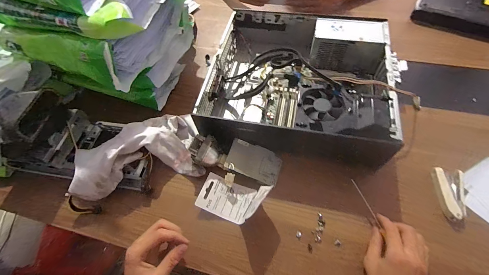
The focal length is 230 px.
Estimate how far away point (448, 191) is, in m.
0.399
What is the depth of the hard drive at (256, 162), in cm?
45.8
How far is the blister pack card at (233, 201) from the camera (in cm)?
44.6
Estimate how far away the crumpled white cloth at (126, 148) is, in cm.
46.6
